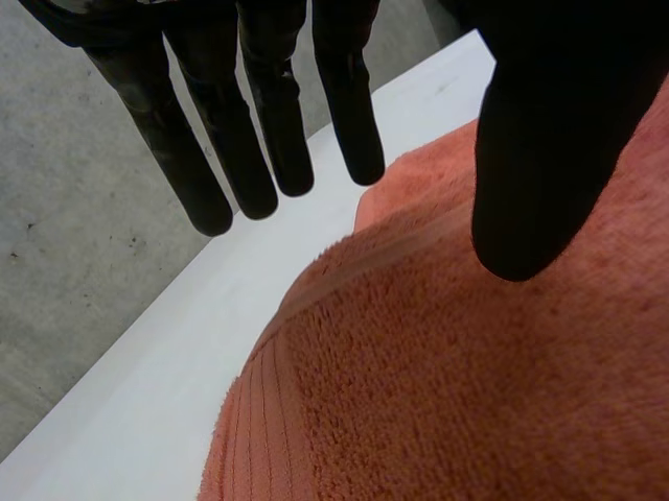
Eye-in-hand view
I need the actual distance from the spot at pixel (228,350) to the spot at pixel (323,105), not the on-screen one. Answer in cm.
Answer:
76.5 cm
camera-to-spot at pixel (304,42) minus camera-to-spot at pixel (254,275) (cm)?
Answer:
56.4 cm
Guess how far the spot at pixel (384,124) is from the lens. Answer in cm.
Answer:
49.8 cm
So how far away from us is the spot at pixel (147,482) in this picture (cm)?
Answer:
20.8 cm
How far into the scene is the spot at pixel (228,350), counting from the camera (cm)?
Answer:
27.3 cm
If you stretched a string from the spot at pixel (44,426) straight to the spot at pixel (254,275), how long would it be (cm)?
Answer:
29.0 cm
Which is at a greater distance from the camera, the spot at pixel (323,105) or the spot at pixel (44,426)?
Answer:
the spot at pixel (323,105)
